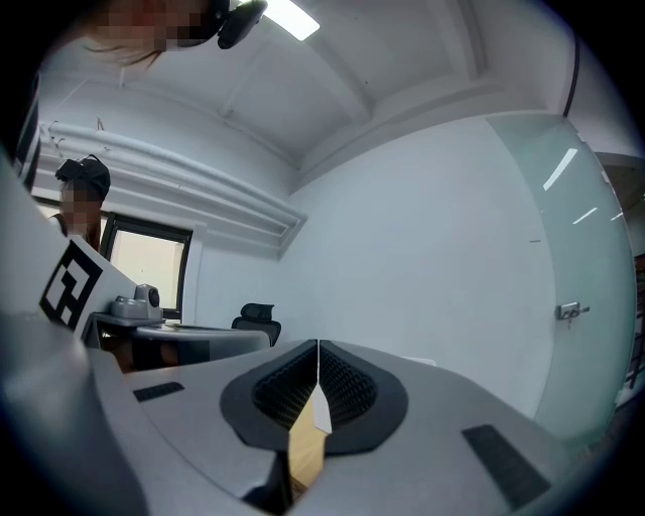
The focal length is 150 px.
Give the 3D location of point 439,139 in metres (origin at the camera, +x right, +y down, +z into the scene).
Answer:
(0.975, -1.000, 0.875)

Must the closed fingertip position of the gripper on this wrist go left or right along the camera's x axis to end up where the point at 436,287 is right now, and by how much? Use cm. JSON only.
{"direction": "right", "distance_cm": 72.6}

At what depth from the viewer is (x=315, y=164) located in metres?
1.935

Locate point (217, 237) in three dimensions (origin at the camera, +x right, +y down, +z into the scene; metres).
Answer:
(-1.057, -0.229, 1.348)

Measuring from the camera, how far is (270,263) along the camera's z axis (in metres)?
1.781

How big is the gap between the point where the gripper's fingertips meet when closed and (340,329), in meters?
1.213

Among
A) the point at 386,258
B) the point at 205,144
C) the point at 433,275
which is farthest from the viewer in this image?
the point at 205,144

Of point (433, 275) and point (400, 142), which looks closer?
point (433, 275)

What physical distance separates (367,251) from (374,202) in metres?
0.428

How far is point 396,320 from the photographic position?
3.077ft

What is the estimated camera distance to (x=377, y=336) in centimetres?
99.6

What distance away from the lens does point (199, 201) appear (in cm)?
119.6

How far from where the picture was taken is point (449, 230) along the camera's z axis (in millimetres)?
812

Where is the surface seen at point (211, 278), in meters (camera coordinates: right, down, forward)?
(-1.066, 0.178, 1.268)

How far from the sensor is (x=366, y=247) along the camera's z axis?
1180mm

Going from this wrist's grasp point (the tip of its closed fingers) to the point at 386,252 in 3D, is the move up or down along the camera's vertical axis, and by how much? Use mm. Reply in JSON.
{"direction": "up", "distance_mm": 109}

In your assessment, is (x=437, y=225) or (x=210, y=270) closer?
(x=437, y=225)

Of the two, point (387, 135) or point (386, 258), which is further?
point (387, 135)

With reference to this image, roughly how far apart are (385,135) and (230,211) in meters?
1.917

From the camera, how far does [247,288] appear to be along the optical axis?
153.3 cm

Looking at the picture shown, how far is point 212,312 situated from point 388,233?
1.705 meters

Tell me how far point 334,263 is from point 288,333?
0.925 metres

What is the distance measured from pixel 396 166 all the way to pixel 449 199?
1.736 ft

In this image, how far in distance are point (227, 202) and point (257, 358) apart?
1.618 metres

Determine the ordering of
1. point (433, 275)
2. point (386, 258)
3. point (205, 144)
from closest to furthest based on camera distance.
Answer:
point (433, 275) < point (386, 258) < point (205, 144)

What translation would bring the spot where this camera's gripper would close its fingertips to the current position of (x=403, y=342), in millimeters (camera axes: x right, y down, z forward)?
(549, 495, 769)

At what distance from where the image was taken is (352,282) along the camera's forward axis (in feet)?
3.959
